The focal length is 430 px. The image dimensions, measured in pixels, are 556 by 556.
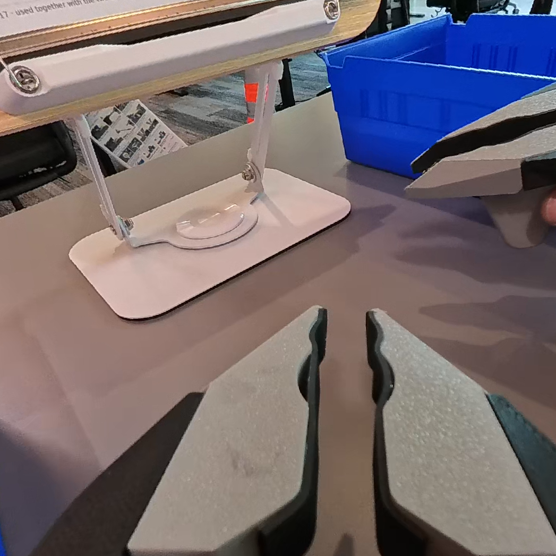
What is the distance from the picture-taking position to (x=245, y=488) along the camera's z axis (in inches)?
2.75

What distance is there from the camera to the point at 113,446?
239 millimetres

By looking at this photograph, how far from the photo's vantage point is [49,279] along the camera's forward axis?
0.407m

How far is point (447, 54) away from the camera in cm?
55.1

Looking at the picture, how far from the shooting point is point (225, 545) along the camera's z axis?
0.061 m

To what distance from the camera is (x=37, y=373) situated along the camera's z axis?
305mm
